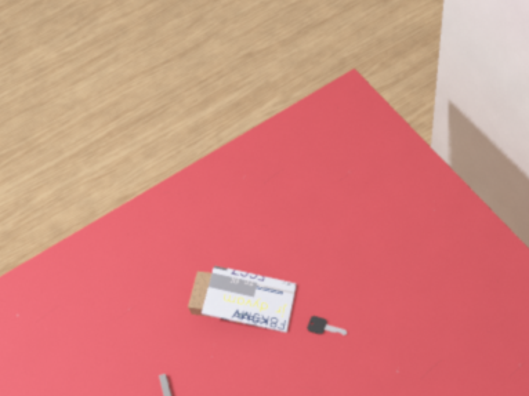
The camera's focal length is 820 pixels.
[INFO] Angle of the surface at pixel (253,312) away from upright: 77 degrees
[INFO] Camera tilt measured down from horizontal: 57 degrees
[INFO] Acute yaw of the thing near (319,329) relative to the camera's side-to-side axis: 20 degrees
